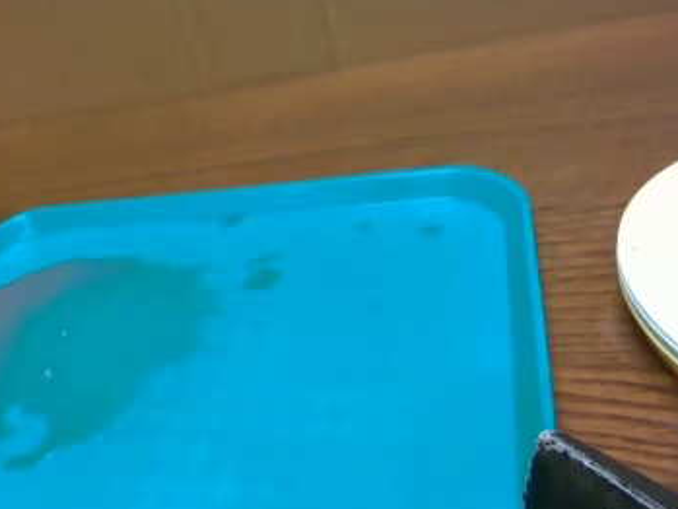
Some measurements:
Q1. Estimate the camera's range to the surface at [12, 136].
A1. It's 0.685 m away.

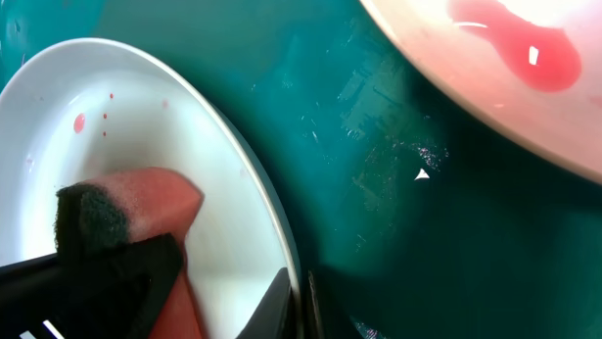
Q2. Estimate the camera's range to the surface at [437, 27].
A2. It's 0.073 m away.

